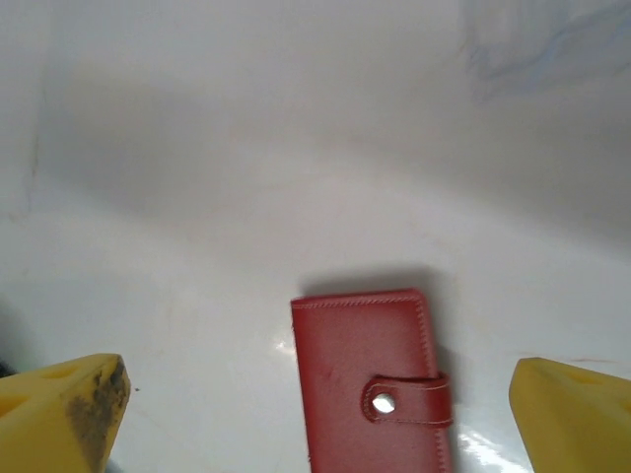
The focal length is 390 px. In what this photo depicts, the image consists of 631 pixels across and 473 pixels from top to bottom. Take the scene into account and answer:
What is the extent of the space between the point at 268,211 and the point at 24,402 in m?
0.182

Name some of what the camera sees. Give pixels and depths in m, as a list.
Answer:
- wallet [370,379]: 0.193 m

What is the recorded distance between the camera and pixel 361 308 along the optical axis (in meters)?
0.197

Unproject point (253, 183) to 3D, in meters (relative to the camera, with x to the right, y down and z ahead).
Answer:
(-0.038, -0.034, 0.249)

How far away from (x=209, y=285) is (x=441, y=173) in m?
0.166

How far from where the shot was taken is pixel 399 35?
0.206 meters

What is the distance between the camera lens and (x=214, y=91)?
0.264m

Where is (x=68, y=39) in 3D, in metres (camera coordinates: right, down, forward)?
(-0.218, -0.175, 0.340)

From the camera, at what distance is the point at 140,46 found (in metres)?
0.298

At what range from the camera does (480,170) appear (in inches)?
7.39

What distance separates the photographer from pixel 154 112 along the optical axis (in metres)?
0.291

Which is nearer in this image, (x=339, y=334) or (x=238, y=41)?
(x=339, y=334)

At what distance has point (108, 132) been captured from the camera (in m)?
0.315

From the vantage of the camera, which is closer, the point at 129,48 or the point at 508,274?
the point at 508,274

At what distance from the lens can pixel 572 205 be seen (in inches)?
6.71

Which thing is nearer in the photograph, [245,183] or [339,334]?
[339,334]

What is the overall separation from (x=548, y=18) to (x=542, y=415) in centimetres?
17.6

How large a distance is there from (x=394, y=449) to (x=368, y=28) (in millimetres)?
222
